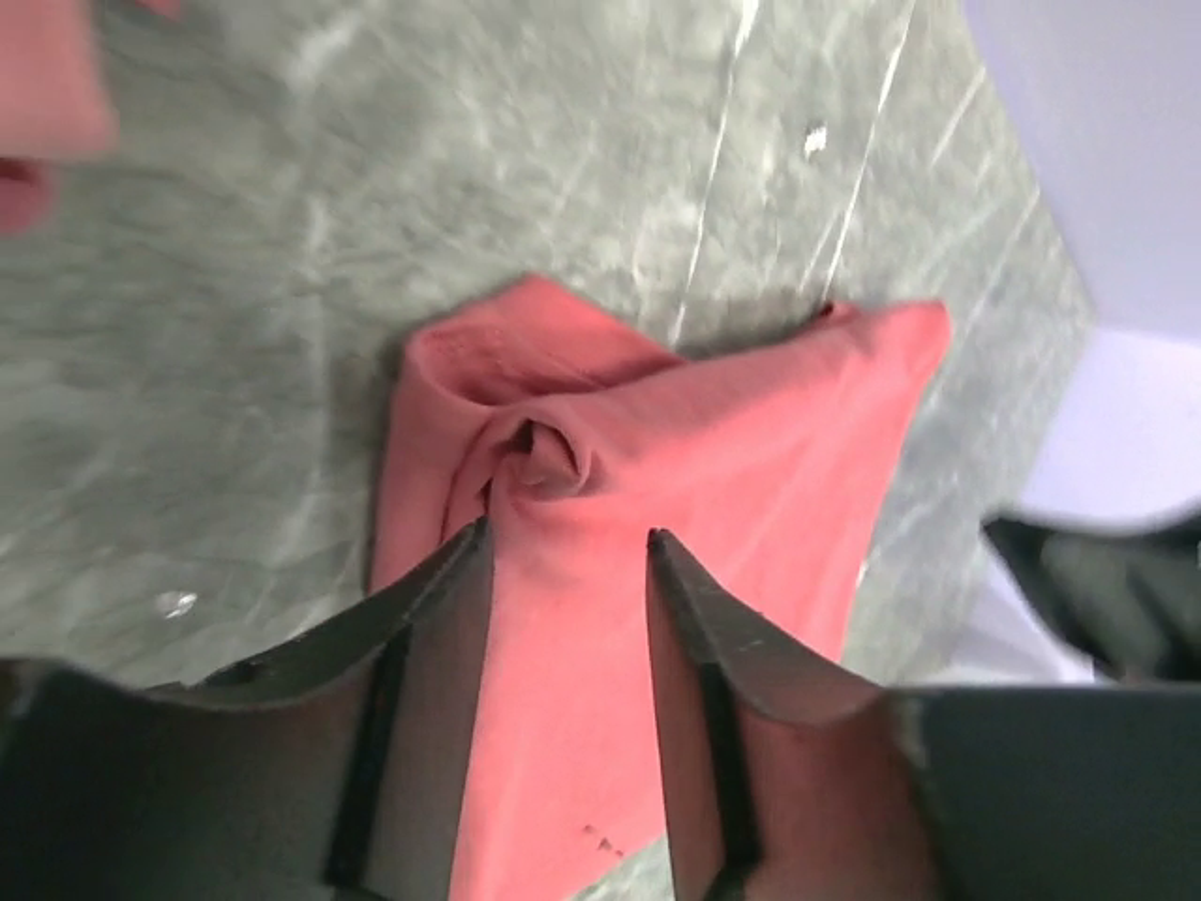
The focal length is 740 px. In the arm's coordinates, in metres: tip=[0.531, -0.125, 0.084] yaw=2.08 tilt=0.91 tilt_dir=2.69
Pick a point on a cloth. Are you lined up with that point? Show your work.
Cloth: pixel (548, 421)
Going straight down, the gripper lands at: (458, 484)
Error right in the image: about 0.016 m
Error up in the image: about 0.016 m
Image right, in the arm's axes = (cos(yaw), sin(yaw)) = (cos(2.08), sin(2.08)) = (-0.487, 0.873)
Image up, in the arm's axes = (-sin(yaw), cos(yaw)) = (-0.873, -0.487)
Move = error right * image right + error up * image up = 0.016 * (-0.487, 0.873) + 0.016 * (-0.873, -0.487) = (-0.022, 0.006) m
New position = tip + move = (0.531, -0.125) + (-0.022, 0.006) = (0.509, -0.119) m
Length of the move = sqrt((-0.022)^2 + 0.006^2) = 0.023 m
Lined up (within 0.02 m)? 0.023 >= 0.02, so no
